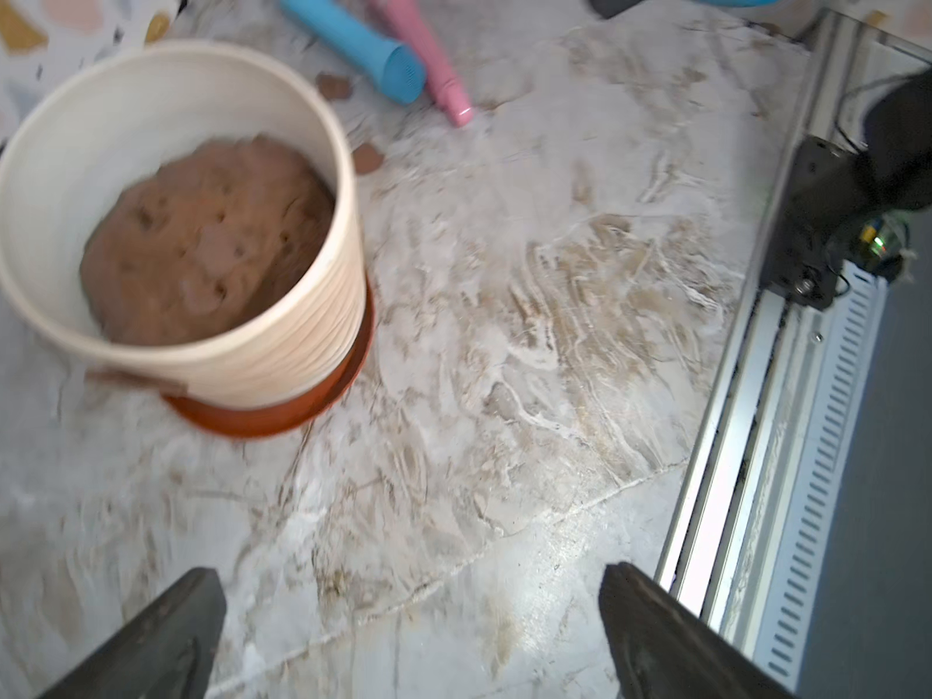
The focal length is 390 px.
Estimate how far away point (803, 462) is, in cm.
37.0
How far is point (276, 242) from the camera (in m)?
0.29
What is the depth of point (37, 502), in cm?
34.3
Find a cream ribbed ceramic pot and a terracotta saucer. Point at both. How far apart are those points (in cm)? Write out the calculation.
Cream ribbed ceramic pot: at (130, 115), depth ≈ 26.5 cm
Terracotta saucer: at (270, 420), depth ≈ 35.3 cm
Gap in the image plane ≈ 21.6 cm
Depth gap = 35.3 − 26.5 = 8.8 cm
Total distance = √(gap in the image plane² + depth gap²) = √(21.6² + 8.8²) = 23.3 cm
